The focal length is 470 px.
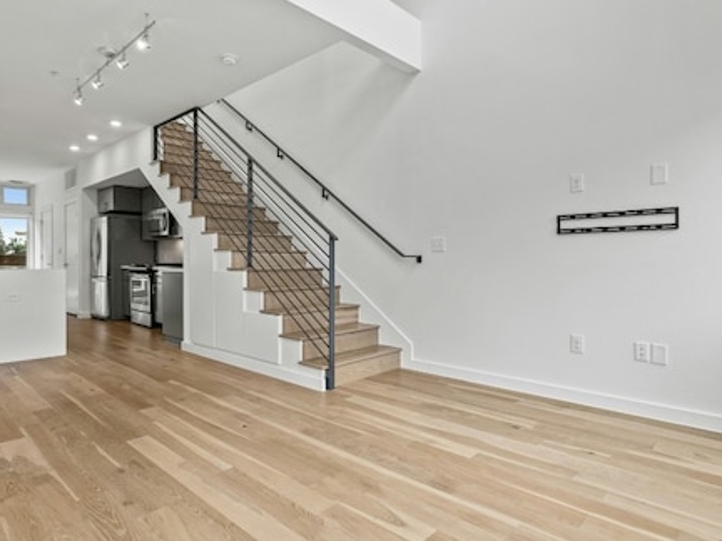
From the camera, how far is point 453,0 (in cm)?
387

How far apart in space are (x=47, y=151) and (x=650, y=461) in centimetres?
779

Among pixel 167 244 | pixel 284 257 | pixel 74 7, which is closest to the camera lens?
pixel 74 7

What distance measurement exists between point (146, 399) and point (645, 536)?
2886 mm

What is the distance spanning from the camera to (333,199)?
4782 mm

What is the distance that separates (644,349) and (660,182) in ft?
3.38

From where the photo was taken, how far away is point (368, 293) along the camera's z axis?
14.9ft

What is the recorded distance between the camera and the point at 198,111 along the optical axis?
16.7ft

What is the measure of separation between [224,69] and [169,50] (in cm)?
50

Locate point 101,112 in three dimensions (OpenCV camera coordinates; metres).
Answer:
(-2.83, -1.72, 5.01)

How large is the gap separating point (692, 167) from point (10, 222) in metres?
11.5

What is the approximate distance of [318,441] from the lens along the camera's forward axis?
254cm

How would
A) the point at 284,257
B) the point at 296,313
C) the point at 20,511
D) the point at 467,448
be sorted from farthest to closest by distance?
1. the point at 284,257
2. the point at 296,313
3. the point at 467,448
4. the point at 20,511

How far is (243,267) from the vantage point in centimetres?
436

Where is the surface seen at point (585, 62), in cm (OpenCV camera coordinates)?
(150, -139, 321)

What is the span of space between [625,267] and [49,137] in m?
6.61

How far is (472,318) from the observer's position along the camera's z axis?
3.82m

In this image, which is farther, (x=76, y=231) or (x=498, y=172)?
(x=76, y=231)

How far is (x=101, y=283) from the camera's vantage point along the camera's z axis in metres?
7.16

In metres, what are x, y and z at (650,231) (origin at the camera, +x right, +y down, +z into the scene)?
(1.78, -0.24, 2.98)

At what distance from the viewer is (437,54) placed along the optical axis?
3956 millimetres

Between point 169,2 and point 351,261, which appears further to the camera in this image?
point 351,261

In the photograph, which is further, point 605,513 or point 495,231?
point 495,231
